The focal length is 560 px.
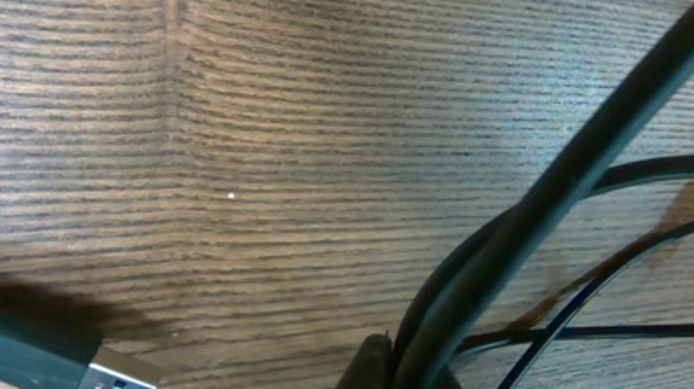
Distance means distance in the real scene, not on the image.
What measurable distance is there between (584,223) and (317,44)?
0.303 feet

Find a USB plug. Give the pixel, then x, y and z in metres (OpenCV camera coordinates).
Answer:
(61, 362), at (-0.051, 0.030, 0.107)

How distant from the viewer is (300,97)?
120 millimetres

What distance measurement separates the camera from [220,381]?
0.439 ft

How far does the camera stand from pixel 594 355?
17.3 cm

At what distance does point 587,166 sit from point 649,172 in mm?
91

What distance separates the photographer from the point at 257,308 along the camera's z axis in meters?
0.131

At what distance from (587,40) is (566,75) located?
0.011m

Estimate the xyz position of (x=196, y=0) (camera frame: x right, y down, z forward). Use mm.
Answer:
(-28, -37, 108)

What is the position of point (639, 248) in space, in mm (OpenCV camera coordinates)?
(90, 17, 165)

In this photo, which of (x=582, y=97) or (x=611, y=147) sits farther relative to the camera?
(x=582, y=97)

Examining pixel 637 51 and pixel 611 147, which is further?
pixel 637 51

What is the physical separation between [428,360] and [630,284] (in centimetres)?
12.3

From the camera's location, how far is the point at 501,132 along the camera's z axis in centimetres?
13.8

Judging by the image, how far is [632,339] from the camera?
0.177 metres

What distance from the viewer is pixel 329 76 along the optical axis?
120 millimetres

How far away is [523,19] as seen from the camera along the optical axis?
0.131m

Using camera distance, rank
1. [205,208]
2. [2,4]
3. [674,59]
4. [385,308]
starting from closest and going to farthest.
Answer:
[674,59]
[2,4]
[205,208]
[385,308]
